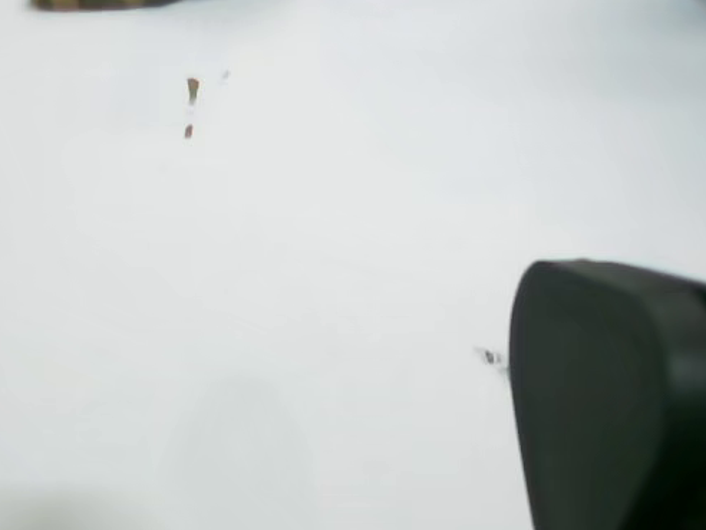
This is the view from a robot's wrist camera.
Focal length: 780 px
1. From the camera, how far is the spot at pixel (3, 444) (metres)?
0.196
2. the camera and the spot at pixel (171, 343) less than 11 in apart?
Yes
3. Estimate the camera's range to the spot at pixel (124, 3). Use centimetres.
26.9
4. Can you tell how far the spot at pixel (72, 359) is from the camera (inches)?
8.2
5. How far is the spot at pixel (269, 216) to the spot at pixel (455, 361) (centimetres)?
6.8
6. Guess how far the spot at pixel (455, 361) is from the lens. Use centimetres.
20.7
